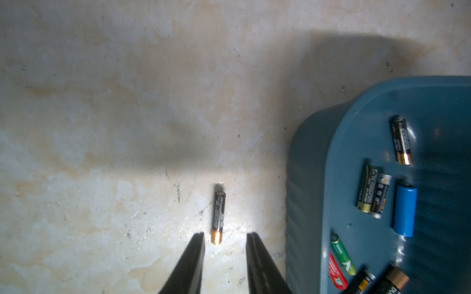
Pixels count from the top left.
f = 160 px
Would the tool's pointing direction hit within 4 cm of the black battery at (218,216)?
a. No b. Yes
b
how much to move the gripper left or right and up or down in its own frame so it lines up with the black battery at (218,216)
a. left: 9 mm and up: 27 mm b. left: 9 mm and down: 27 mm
b
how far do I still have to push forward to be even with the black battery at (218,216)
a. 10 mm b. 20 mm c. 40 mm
c
